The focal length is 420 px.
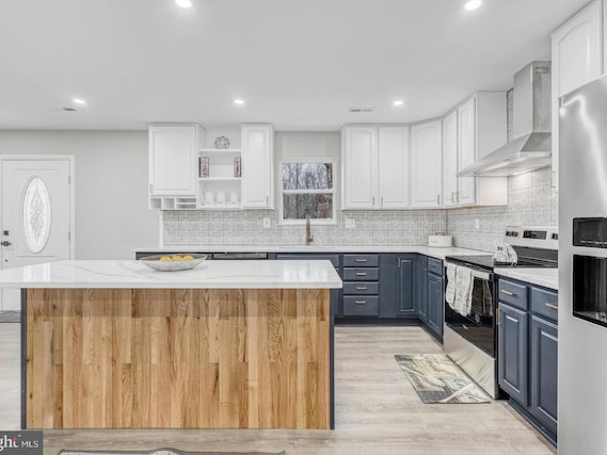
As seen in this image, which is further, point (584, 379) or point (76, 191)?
point (76, 191)

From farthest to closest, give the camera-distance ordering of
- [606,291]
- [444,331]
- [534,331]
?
1. [444,331]
2. [534,331]
3. [606,291]

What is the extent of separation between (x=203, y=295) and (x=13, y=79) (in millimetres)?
2869

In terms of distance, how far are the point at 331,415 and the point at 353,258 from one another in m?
2.53

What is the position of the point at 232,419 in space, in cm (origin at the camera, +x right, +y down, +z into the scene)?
(-41, 110, 239)

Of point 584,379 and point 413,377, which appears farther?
point 413,377

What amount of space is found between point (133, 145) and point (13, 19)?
9.68 feet

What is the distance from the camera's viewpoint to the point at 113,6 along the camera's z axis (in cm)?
246

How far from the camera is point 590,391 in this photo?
163 centimetres

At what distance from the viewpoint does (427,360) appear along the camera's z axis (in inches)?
140

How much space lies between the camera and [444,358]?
11.9 feet

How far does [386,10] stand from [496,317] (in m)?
2.09

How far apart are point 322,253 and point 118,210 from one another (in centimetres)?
282

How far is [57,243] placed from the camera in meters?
5.59

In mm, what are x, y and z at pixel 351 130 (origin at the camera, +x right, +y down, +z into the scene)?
(590, -1191, 5088)

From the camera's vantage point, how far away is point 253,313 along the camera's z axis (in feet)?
7.77

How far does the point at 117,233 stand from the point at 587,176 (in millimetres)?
5336

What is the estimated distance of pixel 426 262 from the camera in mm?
4474

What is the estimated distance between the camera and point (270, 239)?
18.1 ft

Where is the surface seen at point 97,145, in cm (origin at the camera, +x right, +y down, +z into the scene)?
(-272, -109, 554)

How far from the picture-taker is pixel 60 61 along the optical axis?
128 inches

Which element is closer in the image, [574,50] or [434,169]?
[574,50]

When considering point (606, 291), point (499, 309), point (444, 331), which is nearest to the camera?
point (606, 291)
